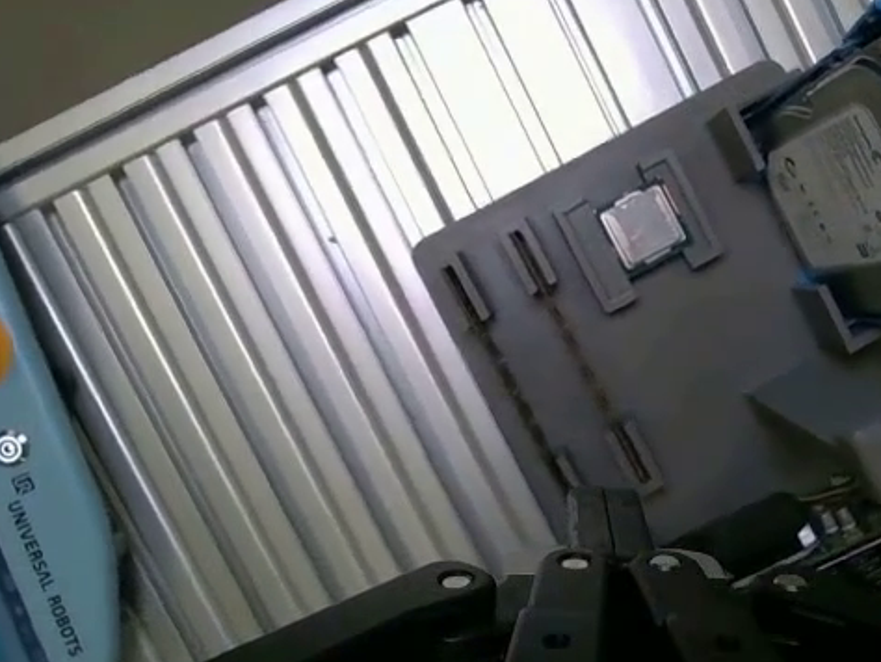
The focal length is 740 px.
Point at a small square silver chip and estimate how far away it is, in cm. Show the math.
Position in the image: (645, 231)
Opposite edges: (627, 194), (659, 257)
Span in the image = √((659 - 627)² + (257 - 194)²) = 71 px
Real span ≈ 3.4 cm
Depth = focal length · real span / span in the image = 740 · 3.4 / 71 = 35.4 cm
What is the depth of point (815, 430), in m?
0.275
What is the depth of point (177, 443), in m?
0.377
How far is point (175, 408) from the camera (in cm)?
37.6
